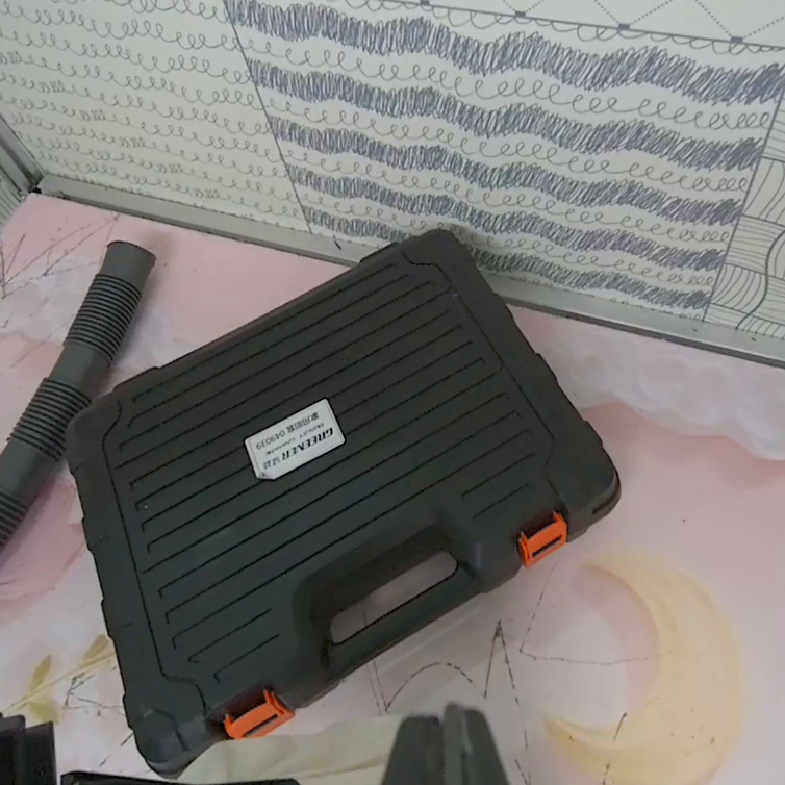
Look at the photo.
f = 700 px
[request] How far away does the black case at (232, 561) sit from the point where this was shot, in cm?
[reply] 49.3
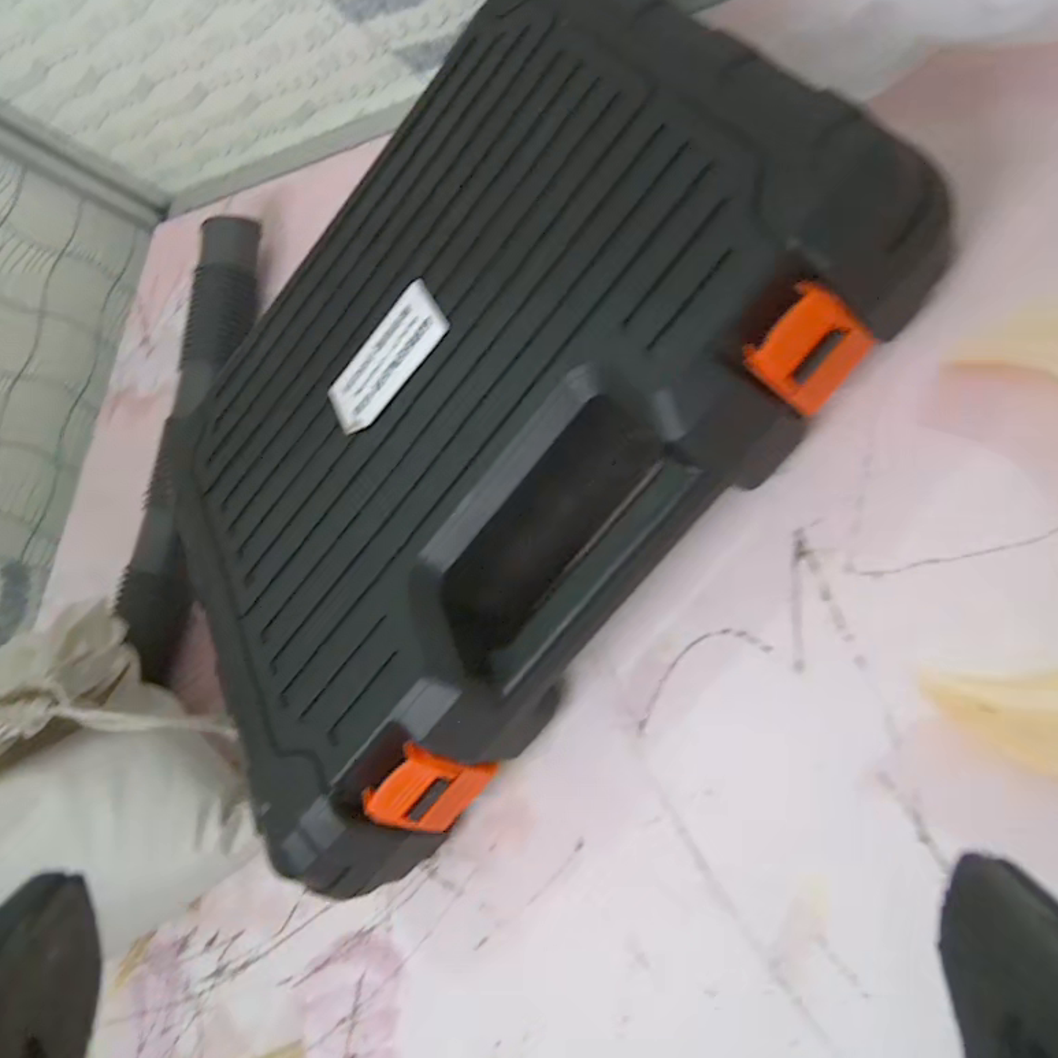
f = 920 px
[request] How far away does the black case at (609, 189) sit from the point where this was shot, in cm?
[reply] 38.1
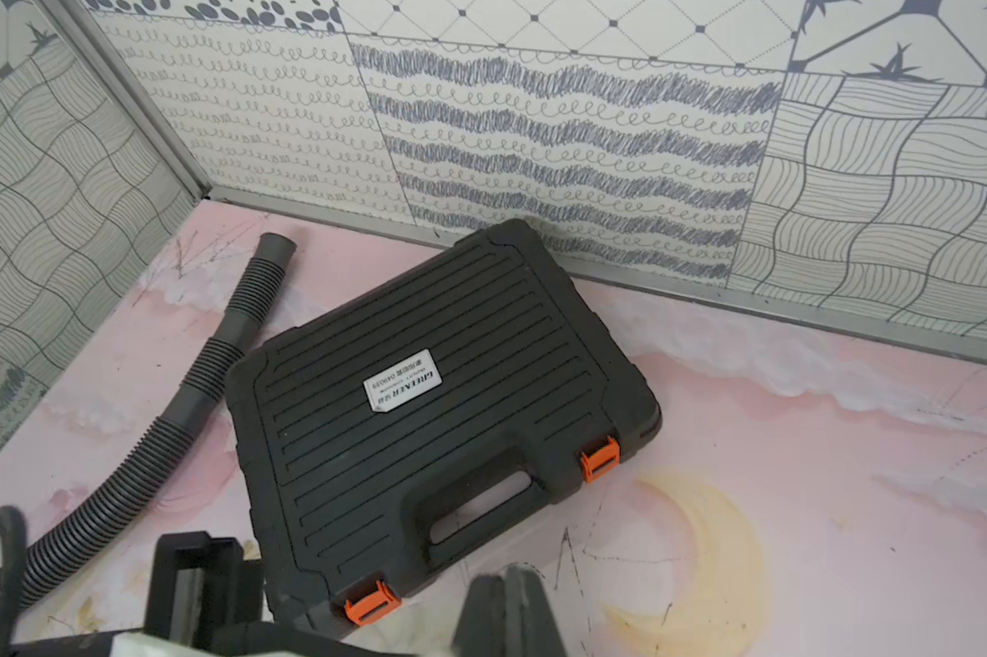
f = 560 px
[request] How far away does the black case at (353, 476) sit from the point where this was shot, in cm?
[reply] 49.9
